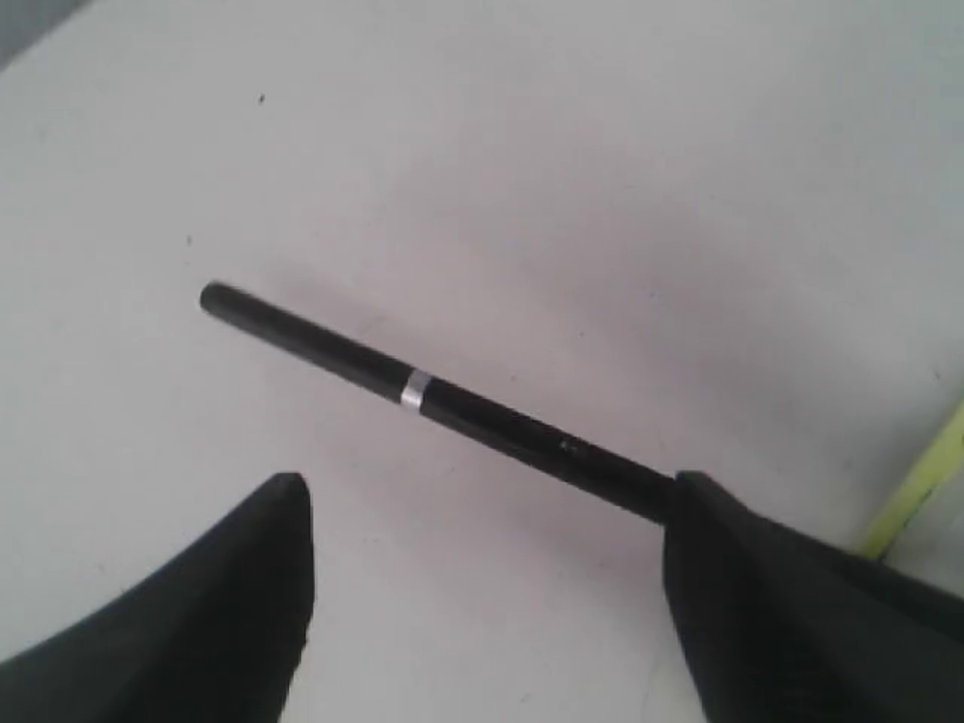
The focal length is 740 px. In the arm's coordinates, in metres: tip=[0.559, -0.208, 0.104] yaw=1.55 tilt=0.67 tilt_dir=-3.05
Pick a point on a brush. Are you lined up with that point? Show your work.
Brush: at (484, 417)
Going straight down, the gripper lands at: (511, 539)
Error right in the image ~ -0.005 m
Error up in the image ~ 0.026 m
Image right, in the arm's axes = (cos(yaw), sin(yaw)) = (cos(1.55), sin(1.55)) = (0.021, 1.000)
Image up, in the arm's axes = (-sin(yaw), cos(yaw)) = (-1.000, 0.021)
Move = error right * image right + error up * image up = -0.005 * (0.021, 1.000) + 0.026 * (-1.000, 0.021) = (-0.026, -0.004) m
Goal = tip + move = (0.559, -0.208) + (-0.026, -0.004) = (0.533, -0.212) m
Distance to move = sqrt((-0.026)**2 + (-0.004)**2) = 0.026 m
Lined up (within 0.02 m)? 0.026 >= 0.02, so no
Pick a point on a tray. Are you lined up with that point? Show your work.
Tray: at (915, 485)
Going straight down, the gripper lands at: (511, 539)
Error right in the image ~ 0.100 m
Error up in the image ~ 0.014 m
Image right, in the arm's axes = (cos(yaw), sin(yaw)) = (cos(1.55), sin(1.55)) = (0.021, 1.000)
Image up, in the arm's axes = (-sin(yaw), cos(yaw)) = (-1.000, 0.021)
Move = error right * image right + error up * image up = 0.100 * (0.021, 1.000) + 0.014 * (-1.000, 0.021) = (-0.012, 0.100) m
Goal = tip + move = (0.559, -0.208) + (-0.012, 0.100) = (0.547, -0.108) m
Distance to move = sqrt((-0.012)**2 + 0.100**2) = 0.101 m
Lined up (within 0.02 m)? 0.101 >= 0.02, so no
